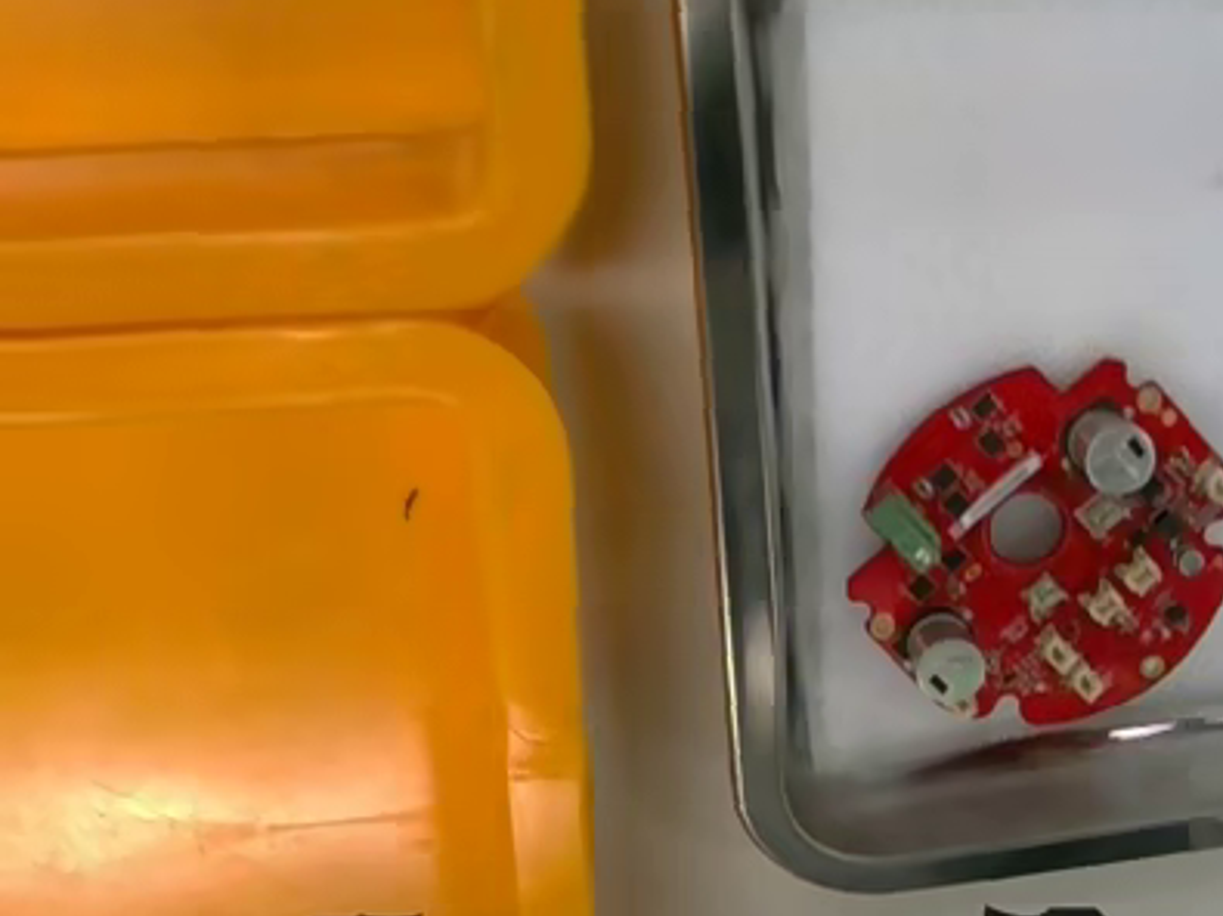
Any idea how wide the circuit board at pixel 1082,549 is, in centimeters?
About 9.0 cm, judging by the image.
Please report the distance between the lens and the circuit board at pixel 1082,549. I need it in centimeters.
Around 29.5 cm.
